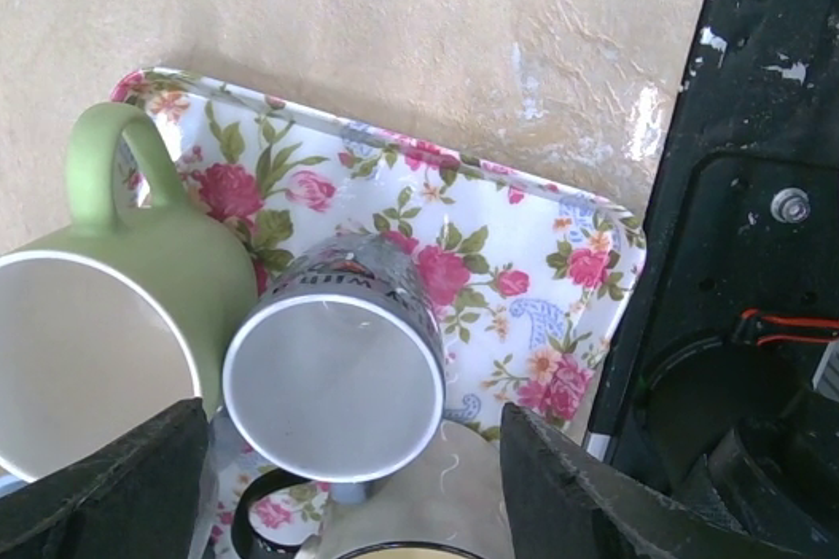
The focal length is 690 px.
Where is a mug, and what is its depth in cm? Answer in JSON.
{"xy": [48, 333], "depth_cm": 21.6}
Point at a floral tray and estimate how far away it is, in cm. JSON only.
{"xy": [526, 249], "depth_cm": 27.3}
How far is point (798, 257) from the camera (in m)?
0.26
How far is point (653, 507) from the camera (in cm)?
8.9
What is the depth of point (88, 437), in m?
0.22
